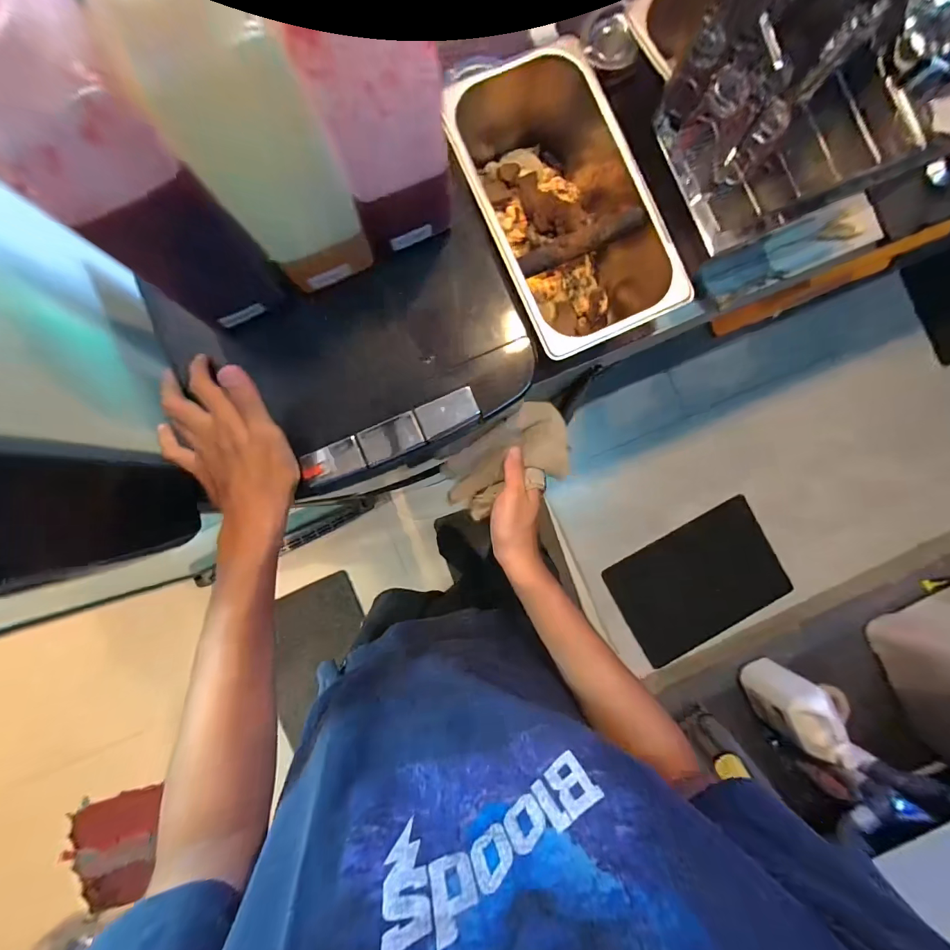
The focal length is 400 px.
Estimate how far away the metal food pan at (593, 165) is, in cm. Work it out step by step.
Edge pixels: (499, 64), (623, 334)
Real span ≈ 36.8 cm
Span in pixels = √((623 − 499)² + (334 − 64)²) = 297 px
Distance = focal length × real span / span in pixels = 400 × 36.8 / 297 = 49.6 cm
